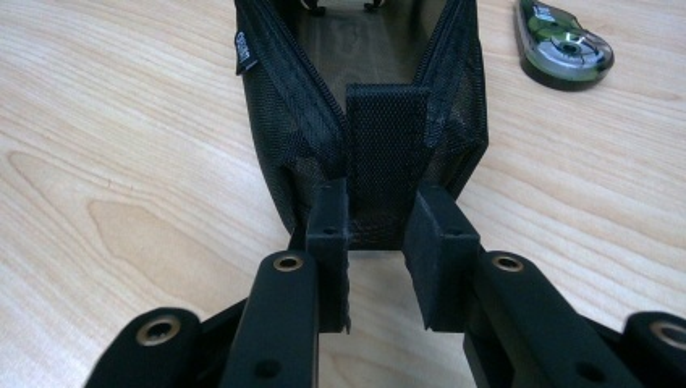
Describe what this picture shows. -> A black two-fingered gripper is positioned at the end of an open black mesh pouch on a light wood-grain table, with a small translucent green correction-tape dispenser nearby.
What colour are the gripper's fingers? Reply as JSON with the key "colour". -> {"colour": "black"}
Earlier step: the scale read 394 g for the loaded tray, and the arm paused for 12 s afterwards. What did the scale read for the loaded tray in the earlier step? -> 394 g
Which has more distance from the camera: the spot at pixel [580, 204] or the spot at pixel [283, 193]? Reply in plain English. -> The spot at pixel [580, 204] is the more distant one.
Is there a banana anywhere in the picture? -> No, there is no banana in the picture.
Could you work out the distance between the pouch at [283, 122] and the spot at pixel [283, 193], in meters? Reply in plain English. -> Around 0.02m.
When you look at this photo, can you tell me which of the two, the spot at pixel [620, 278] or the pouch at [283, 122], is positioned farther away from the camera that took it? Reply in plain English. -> The spot at pixel [620, 278] is farther.
